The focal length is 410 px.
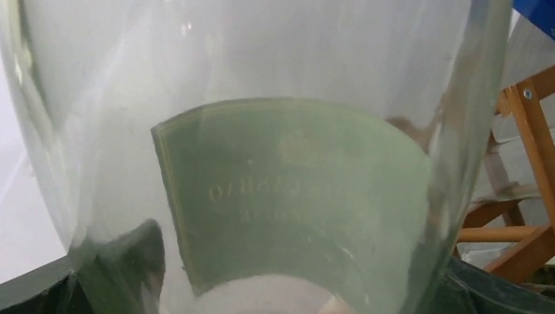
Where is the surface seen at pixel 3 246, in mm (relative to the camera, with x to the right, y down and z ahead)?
(-384, 125, 546)

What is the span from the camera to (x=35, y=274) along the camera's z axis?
0.091 metres

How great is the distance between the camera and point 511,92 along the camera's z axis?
0.296 metres

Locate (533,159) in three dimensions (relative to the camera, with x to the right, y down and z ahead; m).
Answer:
(0.183, 0.002, 0.292)

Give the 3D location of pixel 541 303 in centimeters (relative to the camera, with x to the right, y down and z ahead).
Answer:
(5.0, 2.8, 7.6)

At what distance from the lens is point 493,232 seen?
33.7 cm

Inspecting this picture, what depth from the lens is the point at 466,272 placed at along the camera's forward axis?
94 millimetres

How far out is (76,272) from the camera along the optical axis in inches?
3.75

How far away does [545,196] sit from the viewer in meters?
0.287

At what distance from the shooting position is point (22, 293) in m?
0.080

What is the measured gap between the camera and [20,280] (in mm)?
87

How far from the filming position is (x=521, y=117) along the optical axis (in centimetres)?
29.0
